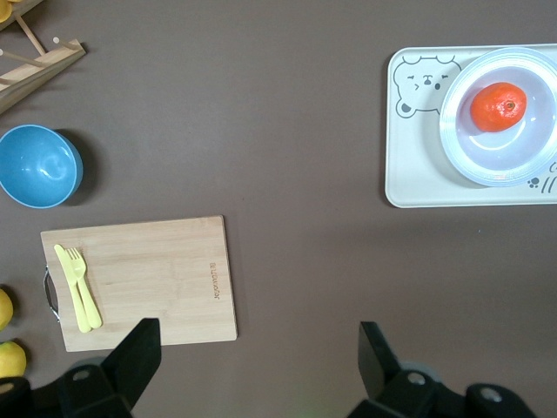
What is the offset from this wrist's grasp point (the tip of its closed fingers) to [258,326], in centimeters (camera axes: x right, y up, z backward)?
(-3.4, -15.4, -48.0)

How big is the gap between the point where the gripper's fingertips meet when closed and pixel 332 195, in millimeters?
457

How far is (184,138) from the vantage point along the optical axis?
0.585 meters

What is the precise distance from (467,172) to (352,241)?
232 millimetres

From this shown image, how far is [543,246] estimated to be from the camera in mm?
612

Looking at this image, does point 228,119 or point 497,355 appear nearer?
point 228,119

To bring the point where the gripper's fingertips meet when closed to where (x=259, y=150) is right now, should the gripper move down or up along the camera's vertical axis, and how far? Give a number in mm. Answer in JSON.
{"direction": "up", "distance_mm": 171}

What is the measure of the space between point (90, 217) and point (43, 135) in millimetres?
155

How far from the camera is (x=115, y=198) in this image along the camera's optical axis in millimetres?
604

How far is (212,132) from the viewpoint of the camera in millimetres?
583

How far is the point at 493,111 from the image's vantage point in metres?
0.527

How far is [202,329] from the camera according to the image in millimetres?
633

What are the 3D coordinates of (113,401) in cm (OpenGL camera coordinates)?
(-4.4, -5.0, -8.8)

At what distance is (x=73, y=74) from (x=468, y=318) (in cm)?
83.6

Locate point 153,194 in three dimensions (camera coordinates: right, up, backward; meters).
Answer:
(-0.228, 0.032, -0.602)

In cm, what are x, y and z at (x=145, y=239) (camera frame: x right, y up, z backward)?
(-24.3, -4.9, -60.3)

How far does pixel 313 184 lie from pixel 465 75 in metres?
0.308

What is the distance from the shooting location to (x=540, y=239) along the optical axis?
2.003 ft

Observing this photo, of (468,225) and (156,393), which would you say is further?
(156,393)

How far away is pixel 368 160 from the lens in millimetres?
590

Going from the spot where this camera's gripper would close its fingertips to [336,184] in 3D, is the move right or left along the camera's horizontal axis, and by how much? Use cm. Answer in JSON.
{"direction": "right", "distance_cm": 10.8}

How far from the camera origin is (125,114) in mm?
579

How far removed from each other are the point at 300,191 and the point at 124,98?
1.121 feet

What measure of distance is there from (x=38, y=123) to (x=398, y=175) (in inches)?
25.01
